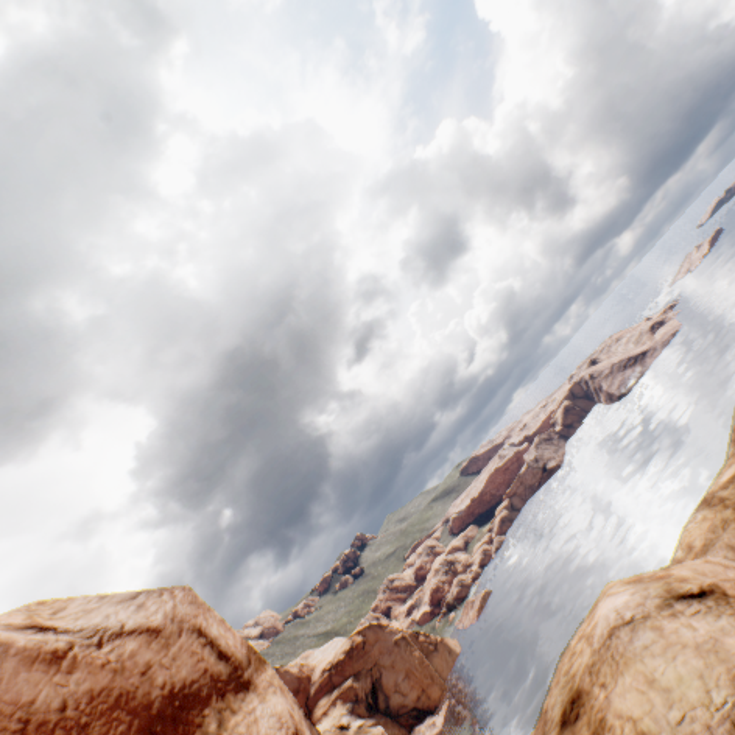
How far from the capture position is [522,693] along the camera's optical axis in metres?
73.7

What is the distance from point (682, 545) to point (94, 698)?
5233 mm

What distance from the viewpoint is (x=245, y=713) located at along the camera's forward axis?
370 centimetres

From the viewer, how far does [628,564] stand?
72220 mm

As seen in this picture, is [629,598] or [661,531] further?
[661,531]

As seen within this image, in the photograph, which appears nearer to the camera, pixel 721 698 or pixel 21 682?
pixel 721 698

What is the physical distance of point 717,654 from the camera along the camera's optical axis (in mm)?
2658

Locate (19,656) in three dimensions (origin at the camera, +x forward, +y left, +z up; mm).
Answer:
(3293, 2082, -1712)

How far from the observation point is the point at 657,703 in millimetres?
2689

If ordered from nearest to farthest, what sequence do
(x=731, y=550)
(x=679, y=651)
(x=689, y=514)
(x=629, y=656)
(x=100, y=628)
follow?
1. (x=679, y=651)
2. (x=629, y=656)
3. (x=100, y=628)
4. (x=731, y=550)
5. (x=689, y=514)

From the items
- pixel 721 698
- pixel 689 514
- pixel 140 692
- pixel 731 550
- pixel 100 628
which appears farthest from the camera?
pixel 689 514

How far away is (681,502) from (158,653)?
83.6m

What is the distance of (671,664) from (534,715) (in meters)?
79.2

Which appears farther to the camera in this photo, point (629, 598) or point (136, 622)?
point (136, 622)

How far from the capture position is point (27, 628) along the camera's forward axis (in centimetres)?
361

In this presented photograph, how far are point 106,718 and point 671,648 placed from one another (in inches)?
128

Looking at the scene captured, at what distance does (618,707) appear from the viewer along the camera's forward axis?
2.87 meters

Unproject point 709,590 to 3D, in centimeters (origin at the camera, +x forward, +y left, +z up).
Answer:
(319, -218, -139)

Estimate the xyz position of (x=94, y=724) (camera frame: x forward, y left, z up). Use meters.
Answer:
(3.10, 1.53, -1.99)

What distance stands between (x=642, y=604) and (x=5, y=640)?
405 centimetres

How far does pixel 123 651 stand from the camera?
11.8 feet

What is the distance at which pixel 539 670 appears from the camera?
243 ft

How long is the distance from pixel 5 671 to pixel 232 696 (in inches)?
55.8
